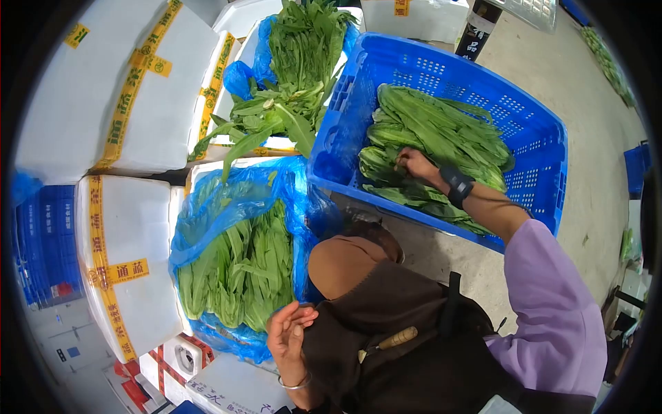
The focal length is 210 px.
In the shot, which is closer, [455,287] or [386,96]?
[455,287]

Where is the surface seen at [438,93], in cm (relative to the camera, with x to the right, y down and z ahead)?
(30.5, -37.1, 48.6)

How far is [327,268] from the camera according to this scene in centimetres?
36.1

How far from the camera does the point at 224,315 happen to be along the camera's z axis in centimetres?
52.5

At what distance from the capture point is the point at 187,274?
571mm

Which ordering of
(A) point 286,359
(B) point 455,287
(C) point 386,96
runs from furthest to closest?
(C) point 386,96
(B) point 455,287
(A) point 286,359

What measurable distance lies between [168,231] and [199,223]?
145 millimetres

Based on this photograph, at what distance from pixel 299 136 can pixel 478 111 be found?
20.30 inches

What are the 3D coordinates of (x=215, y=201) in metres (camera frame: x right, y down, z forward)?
(-0.357, -0.056, 0.566)

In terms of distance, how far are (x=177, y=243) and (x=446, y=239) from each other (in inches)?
36.69

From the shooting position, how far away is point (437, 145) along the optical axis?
1.704ft

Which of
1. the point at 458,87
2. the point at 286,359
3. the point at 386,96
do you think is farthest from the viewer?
the point at 386,96

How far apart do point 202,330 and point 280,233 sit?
54.3 cm

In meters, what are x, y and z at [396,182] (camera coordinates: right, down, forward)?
(0.166, -0.101, 0.547)

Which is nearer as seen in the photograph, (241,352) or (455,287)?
(455,287)

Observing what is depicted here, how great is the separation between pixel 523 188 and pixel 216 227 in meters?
0.847

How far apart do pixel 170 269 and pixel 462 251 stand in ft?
3.581

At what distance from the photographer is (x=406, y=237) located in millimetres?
768

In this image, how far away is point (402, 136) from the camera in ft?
1.827

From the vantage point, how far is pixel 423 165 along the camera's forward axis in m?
0.426

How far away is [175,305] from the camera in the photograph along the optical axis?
1.970ft

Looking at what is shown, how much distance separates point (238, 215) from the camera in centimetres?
44.4
